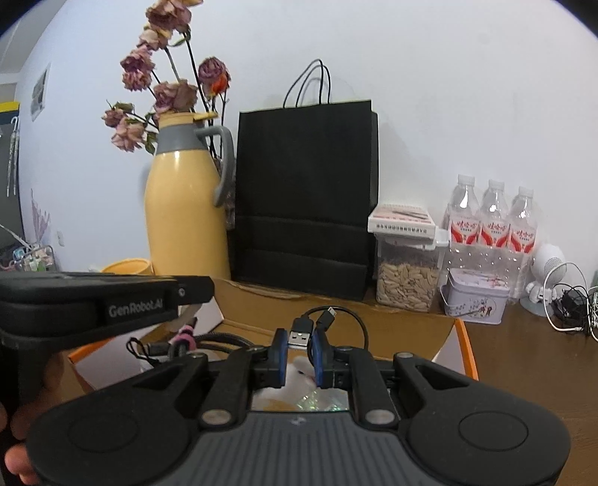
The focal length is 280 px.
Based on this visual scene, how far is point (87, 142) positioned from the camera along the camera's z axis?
809 mm

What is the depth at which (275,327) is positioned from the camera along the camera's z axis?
35.6cm

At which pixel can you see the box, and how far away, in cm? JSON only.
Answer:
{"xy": [411, 329], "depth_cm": 28.3}

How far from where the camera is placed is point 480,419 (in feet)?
0.154

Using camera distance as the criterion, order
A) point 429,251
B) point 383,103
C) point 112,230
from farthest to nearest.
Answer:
point 112,230, point 383,103, point 429,251

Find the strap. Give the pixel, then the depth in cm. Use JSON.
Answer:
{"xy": [185, 336], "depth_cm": 22.5}

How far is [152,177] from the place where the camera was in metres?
0.382

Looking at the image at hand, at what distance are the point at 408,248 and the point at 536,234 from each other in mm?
302

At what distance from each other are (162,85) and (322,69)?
305mm

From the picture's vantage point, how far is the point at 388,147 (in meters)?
0.474

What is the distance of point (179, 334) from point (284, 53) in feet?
1.927

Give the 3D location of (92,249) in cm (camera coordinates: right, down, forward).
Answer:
(-92.4, -8.7, 98.4)

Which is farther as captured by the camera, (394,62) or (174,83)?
(394,62)

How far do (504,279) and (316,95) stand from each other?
1.668 feet

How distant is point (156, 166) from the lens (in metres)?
0.379

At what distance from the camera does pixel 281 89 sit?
50.5cm

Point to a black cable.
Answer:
(359, 322)

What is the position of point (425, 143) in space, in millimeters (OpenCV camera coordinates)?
(234, -236, 445)

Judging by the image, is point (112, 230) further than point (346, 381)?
Yes

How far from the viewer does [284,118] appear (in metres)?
0.429
